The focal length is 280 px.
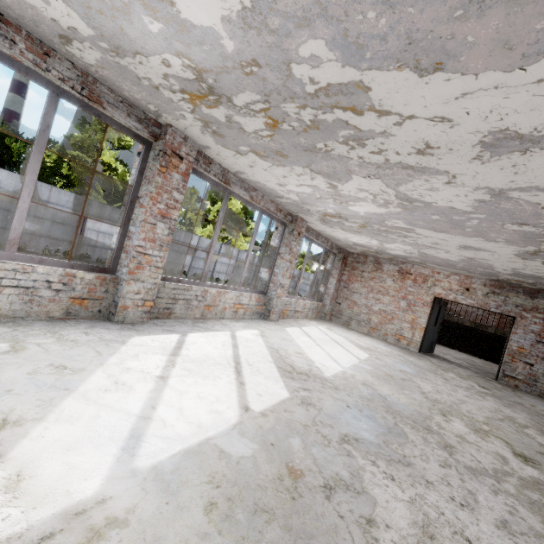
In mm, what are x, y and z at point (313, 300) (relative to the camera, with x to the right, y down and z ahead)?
(1643, 1129, 11095)

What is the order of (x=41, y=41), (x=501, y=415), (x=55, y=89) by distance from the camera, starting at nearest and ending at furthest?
(x=41, y=41) < (x=55, y=89) < (x=501, y=415)

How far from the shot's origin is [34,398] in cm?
216

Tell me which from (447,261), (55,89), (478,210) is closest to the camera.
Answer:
(55,89)

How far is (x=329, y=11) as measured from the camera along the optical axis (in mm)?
1799

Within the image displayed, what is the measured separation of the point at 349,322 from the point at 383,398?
300 inches

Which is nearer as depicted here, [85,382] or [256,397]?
[85,382]

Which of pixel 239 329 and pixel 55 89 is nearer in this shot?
pixel 55 89

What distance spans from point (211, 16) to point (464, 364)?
42.2 feet

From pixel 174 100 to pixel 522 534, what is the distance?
553 cm

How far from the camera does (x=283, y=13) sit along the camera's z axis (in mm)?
1902

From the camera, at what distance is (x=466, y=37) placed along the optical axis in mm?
1718

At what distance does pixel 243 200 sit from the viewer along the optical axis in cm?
642

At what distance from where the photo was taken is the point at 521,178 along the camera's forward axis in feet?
9.97

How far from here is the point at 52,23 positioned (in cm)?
270

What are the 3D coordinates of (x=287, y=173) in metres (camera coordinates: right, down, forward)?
(0.28, -1.75, 4.95)

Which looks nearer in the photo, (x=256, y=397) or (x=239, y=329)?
(x=256, y=397)

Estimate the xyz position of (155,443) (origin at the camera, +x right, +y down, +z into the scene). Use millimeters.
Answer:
(-865, 1276, 2057)

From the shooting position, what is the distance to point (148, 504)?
5.17ft

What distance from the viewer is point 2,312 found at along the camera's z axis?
10.9 ft

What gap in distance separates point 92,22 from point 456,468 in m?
5.67

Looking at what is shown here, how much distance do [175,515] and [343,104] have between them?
3413 mm

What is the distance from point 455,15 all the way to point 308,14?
89 centimetres
